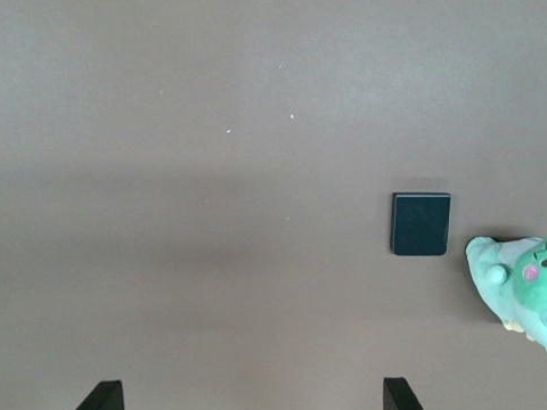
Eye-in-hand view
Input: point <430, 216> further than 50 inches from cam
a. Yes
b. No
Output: b
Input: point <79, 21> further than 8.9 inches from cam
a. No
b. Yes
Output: b
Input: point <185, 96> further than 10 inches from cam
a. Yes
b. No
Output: a
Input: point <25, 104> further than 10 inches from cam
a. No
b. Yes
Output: b
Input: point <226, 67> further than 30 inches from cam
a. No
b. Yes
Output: a
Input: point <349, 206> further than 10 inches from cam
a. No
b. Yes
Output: b
